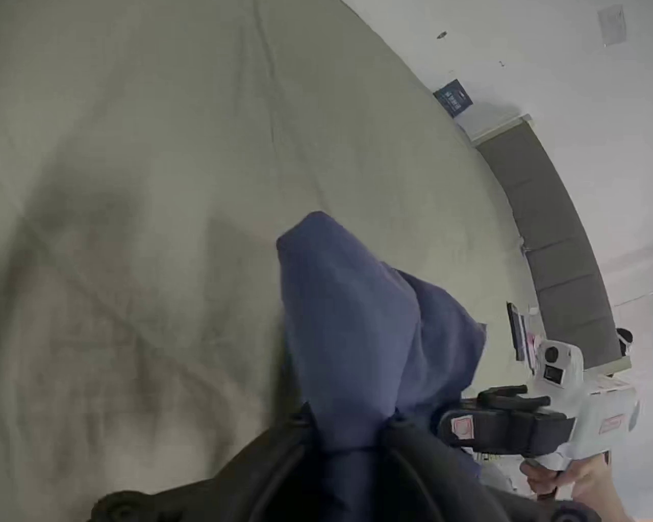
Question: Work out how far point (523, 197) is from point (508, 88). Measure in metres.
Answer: 0.537 m.

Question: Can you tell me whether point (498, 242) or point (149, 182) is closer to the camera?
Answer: Point (149, 182).

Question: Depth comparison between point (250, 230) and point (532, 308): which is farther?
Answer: Point (532, 308).

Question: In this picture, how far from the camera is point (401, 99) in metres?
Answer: 0.535 m.

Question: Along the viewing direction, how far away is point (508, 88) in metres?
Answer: 1.008 m.

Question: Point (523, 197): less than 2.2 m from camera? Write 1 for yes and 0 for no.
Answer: 1

